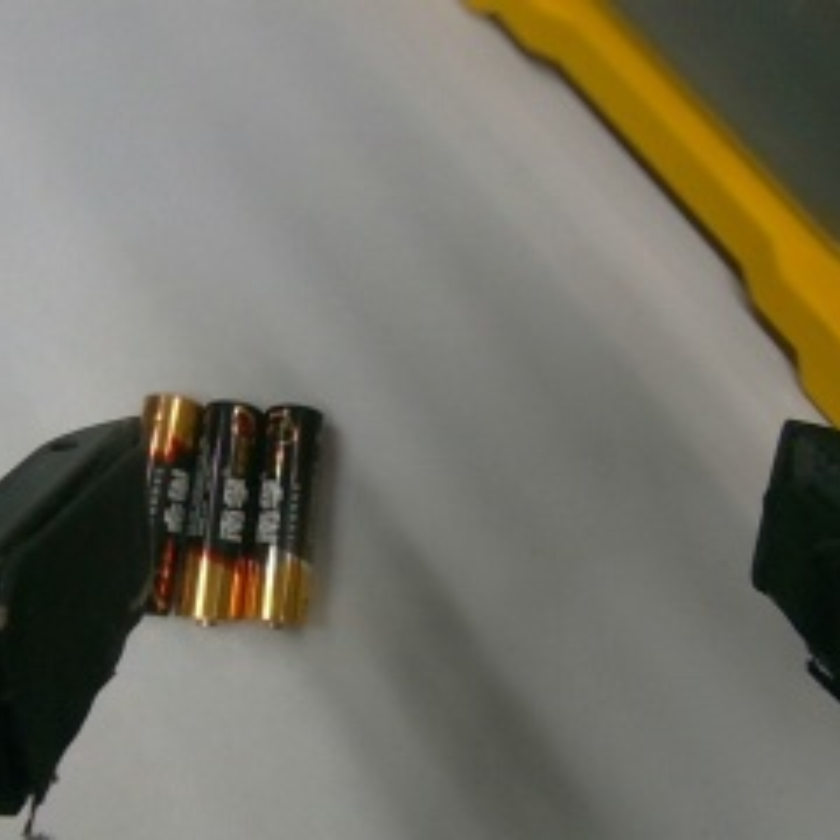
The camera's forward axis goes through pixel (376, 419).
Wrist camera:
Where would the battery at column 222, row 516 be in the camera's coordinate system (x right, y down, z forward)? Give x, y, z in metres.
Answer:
[-0.034, 0.021, 0.167]
